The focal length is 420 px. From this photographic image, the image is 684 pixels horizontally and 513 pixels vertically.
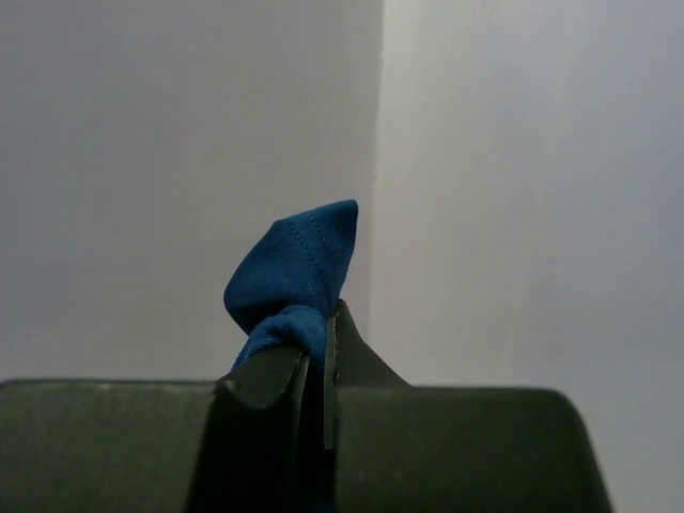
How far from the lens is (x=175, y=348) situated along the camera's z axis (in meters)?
0.51

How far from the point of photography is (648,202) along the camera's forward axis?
333 mm

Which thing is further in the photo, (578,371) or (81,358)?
(81,358)

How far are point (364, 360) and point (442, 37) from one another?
0.45 metres

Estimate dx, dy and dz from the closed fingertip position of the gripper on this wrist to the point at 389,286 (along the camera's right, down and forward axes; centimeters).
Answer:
(7.5, 1.8, 45.9)

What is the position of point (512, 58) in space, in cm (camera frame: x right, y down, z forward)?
(16.1, -19.4, 39.3)

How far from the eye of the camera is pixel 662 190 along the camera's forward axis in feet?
1.07

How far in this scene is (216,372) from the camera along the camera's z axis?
0.55 meters

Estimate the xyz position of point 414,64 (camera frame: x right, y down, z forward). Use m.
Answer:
(0.083, -0.229, 0.481)

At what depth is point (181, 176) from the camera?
43.2 cm

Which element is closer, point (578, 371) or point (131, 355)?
point (578, 371)

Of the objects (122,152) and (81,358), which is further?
(81,358)

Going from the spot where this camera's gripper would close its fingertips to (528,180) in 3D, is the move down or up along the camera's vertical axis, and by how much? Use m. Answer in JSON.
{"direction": "up", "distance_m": 0.098}

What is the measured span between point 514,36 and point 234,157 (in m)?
0.30

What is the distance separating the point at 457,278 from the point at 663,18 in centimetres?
29.8

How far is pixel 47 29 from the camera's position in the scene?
331 millimetres

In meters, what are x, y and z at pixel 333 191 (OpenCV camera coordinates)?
(-0.011, -0.090, 0.530)

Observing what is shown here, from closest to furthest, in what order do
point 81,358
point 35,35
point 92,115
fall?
point 35,35 → point 92,115 → point 81,358

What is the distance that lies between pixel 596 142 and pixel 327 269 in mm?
334

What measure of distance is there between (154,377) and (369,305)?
32.0 cm

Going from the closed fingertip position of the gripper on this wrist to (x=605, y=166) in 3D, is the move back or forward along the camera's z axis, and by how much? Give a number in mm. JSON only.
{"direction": "forward", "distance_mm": 202}

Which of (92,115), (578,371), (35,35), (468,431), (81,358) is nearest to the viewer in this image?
(468,431)

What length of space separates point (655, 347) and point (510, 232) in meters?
0.16

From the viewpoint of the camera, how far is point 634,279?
35.3 cm

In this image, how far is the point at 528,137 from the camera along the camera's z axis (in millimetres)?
398

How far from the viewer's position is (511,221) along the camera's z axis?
0.43 m

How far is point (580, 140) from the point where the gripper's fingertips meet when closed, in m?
0.33
